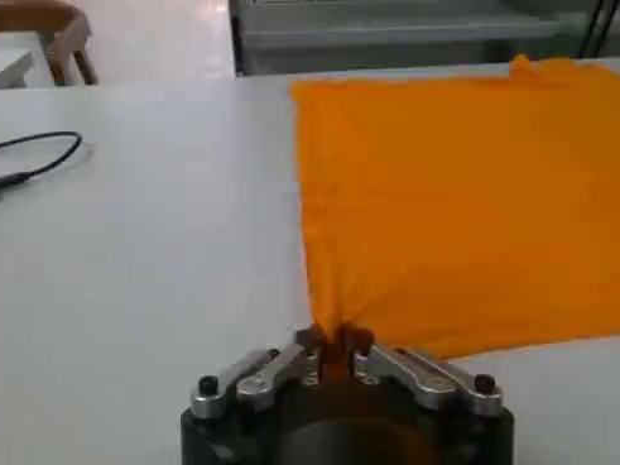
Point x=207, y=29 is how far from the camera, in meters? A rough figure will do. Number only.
1.56
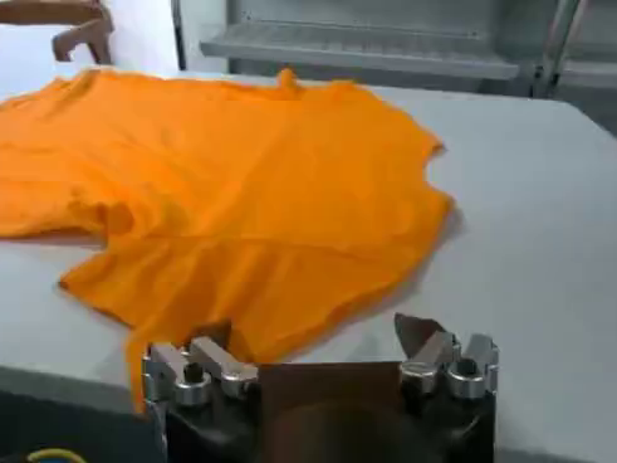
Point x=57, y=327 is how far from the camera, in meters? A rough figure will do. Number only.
0.24
